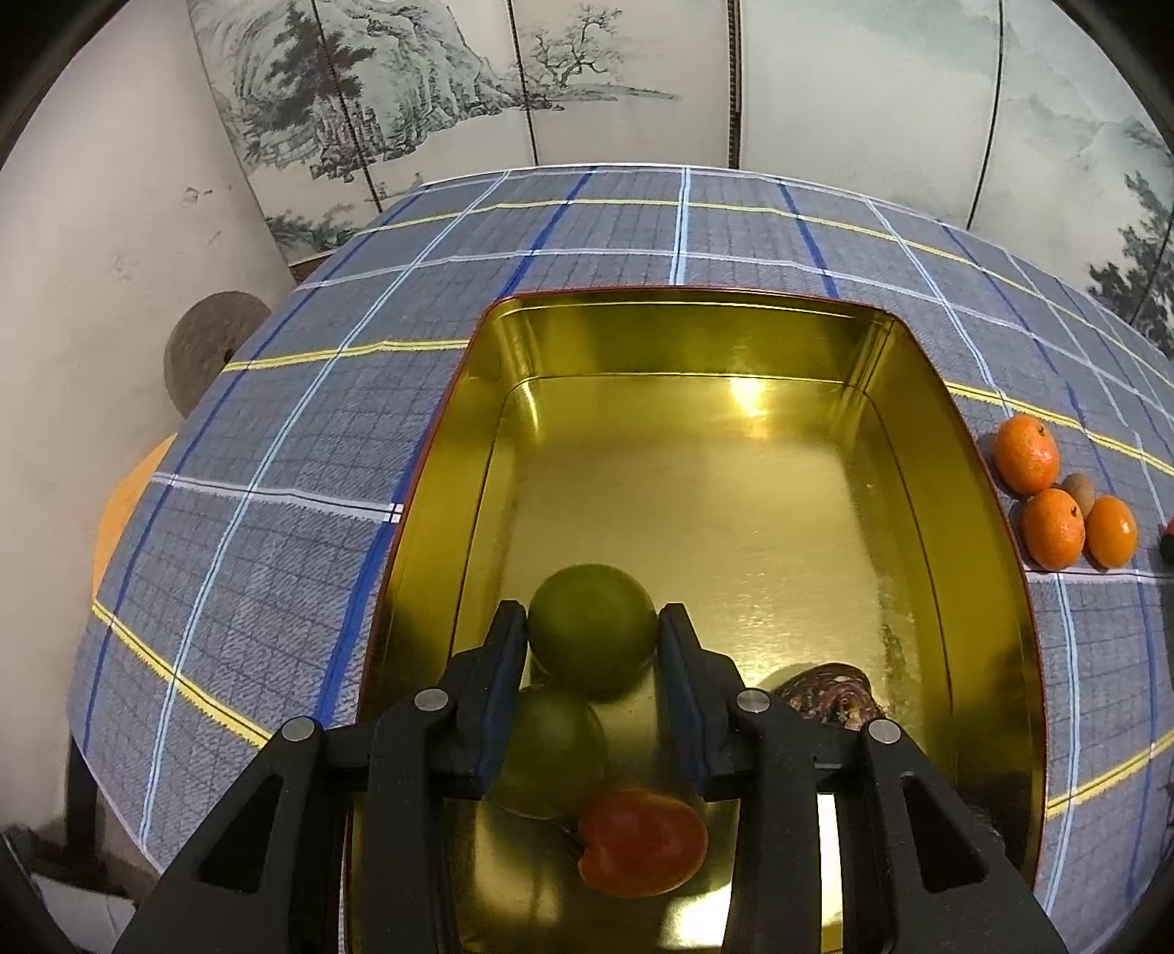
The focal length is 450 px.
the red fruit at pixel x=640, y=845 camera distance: 82 millimetres.
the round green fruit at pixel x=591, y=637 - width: 33 millimetres.
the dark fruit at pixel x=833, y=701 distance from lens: 98 millimetres.
